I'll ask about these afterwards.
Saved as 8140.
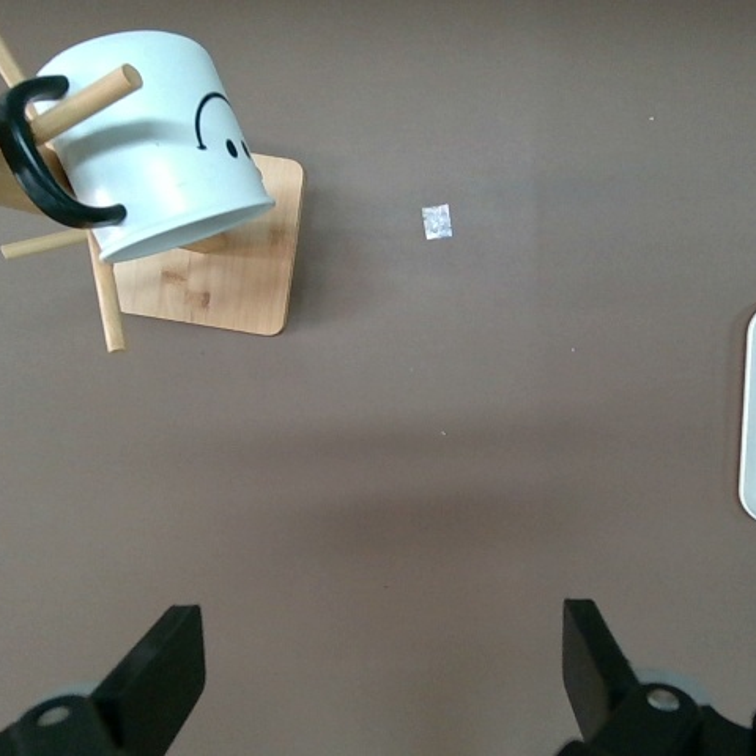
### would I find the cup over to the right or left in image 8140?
left

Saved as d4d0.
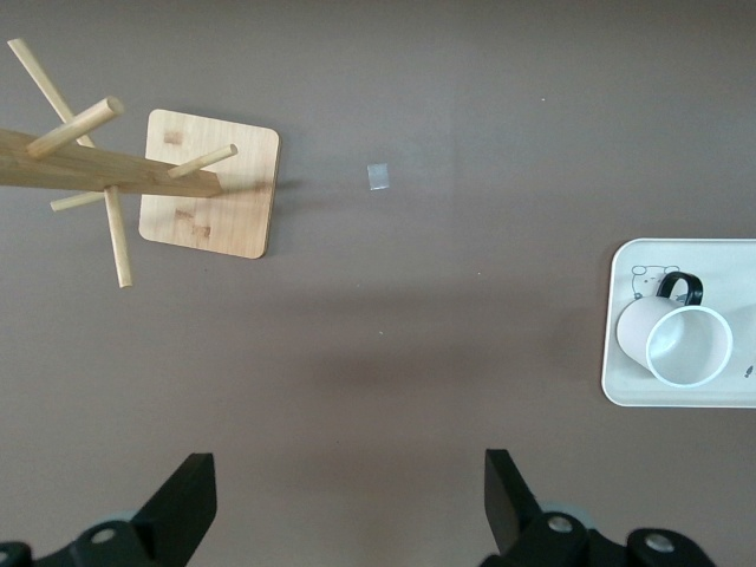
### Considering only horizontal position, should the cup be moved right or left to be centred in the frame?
left

